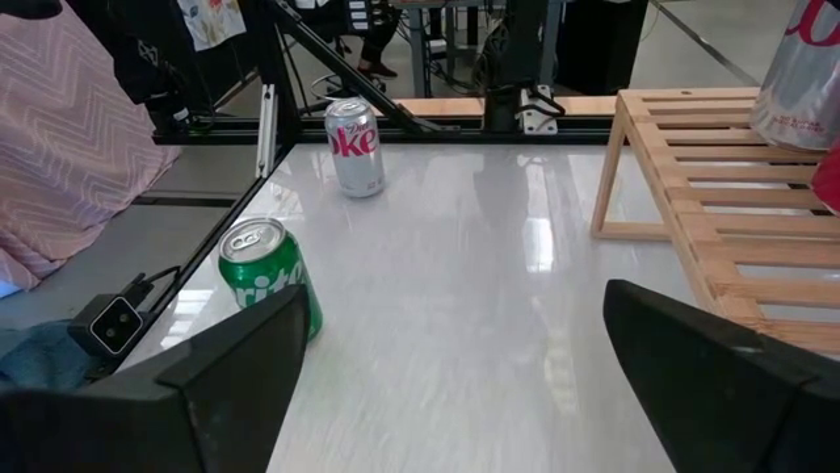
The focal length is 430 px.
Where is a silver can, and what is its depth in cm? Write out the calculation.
Position in the image: (355, 149)
Edges: (345, 100), (365, 197)
Span in the image = √((365 − 345)² + (197 − 100)²) = 99 px
True span ≈ 13.1 cm
Depth = focal length × true span ÷ span in the image = 430 × 13.1 ÷ 99 = 56.9 cm
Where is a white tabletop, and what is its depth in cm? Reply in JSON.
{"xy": [499, 302], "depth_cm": 44.2}
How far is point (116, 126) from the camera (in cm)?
236.9
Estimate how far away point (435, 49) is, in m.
2.942
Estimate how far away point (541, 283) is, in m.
0.456
